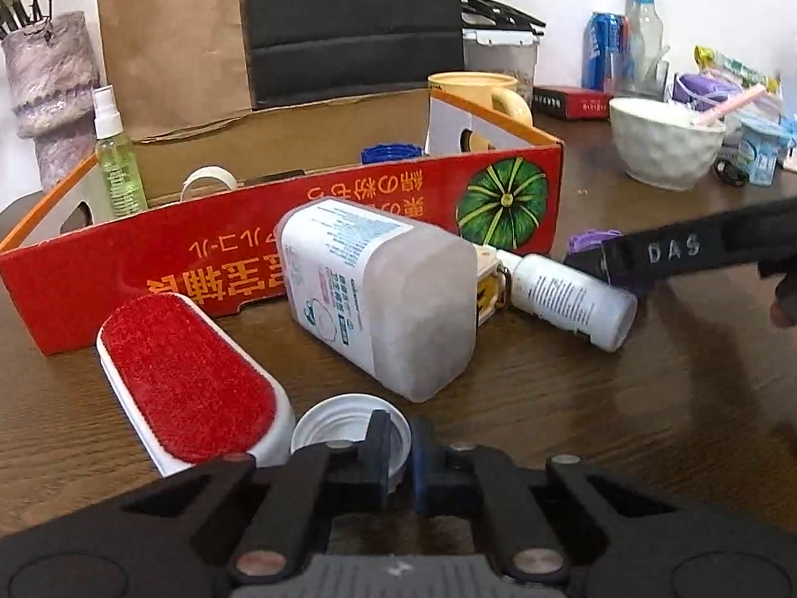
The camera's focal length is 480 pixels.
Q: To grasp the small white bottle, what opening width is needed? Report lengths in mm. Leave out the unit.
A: 28
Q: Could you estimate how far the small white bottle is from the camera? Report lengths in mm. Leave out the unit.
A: 211
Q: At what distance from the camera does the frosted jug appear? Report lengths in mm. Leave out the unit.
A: 168
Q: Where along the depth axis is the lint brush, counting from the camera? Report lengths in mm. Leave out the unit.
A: 169
